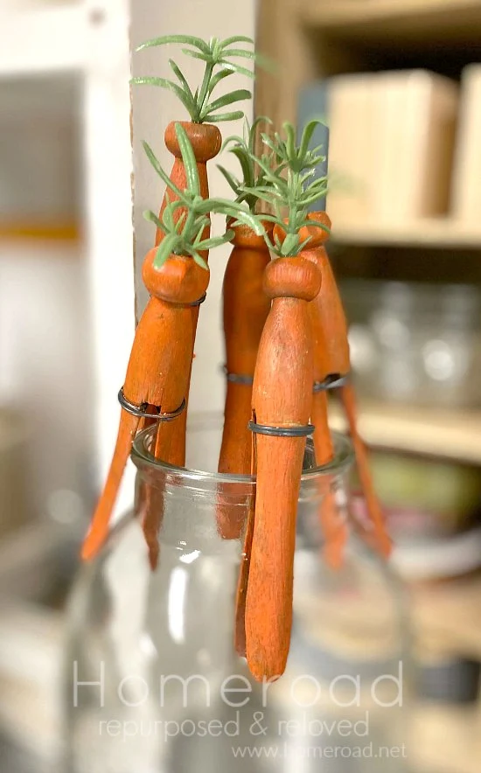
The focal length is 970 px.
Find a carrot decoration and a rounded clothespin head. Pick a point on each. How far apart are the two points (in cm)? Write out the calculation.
Carrot decoration: pixel (280, 410), depth ≈ 23.2 cm
Rounded clothespin head: pixel (175, 278), depth ≈ 23.2 cm
Difference across the image ≈ 4.0 cm
Depth difference = 23.2 − 23.2 = 0.0 cm
Straight-line distance = √(difference across the image² + depth difference²) = √(4.0² + 0.0²) = 4.0 cm
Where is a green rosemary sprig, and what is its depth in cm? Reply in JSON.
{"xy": [191, 211], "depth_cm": 23.0}
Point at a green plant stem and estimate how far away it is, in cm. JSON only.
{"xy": [205, 87], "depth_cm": 24.3}
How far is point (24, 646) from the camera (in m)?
0.382
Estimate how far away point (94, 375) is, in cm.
36.1
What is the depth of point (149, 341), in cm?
24.4
